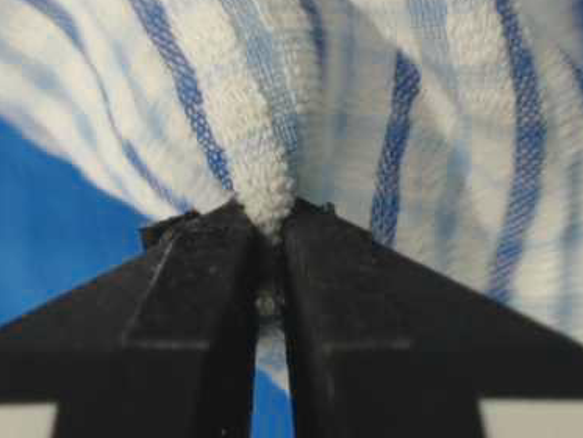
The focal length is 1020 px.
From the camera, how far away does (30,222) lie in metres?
0.256

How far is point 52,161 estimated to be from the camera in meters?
0.257

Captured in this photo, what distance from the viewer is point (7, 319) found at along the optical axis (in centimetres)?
25.5

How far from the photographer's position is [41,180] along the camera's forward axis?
0.842ft

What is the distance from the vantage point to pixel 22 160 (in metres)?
0.257

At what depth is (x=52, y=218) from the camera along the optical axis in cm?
25.6

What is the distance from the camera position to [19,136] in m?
0.257
